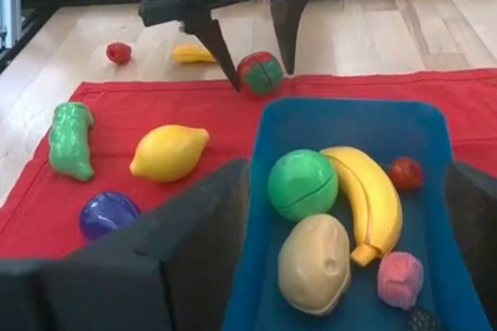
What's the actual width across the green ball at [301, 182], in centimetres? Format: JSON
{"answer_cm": 4.7}

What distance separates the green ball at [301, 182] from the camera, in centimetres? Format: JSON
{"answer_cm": 26.4}

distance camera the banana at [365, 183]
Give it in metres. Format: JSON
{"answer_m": 0.277}

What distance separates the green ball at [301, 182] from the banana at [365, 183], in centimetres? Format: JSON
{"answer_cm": 4.6}

